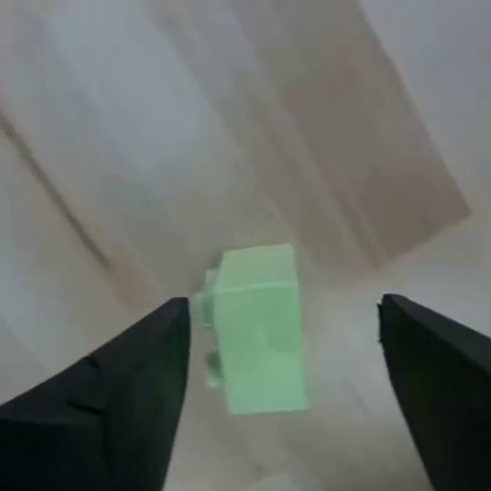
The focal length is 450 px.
**Question:** Calculate the gripper-frame translation, excluding approach, that aligns the gripper with the light green brick at pixel column 260, row 330. In millimetres, please.
**Answer:** Left by 9 mm, down by 1 mm

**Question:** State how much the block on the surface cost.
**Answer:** I can't tell what the block cost from a photo.

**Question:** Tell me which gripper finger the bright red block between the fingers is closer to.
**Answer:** The block is light green, not red; it's closer to the left finger.

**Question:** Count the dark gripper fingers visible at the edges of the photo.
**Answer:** Two fingers.

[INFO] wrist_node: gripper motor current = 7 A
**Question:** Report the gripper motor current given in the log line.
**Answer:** 7 A

